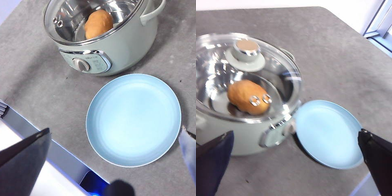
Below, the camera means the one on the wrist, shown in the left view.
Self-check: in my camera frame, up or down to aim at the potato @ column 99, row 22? Up.
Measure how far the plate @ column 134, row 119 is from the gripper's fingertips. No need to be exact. 10 in.
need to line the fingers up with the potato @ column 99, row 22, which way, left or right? Left.
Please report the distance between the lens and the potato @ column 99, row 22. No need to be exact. 16 in.
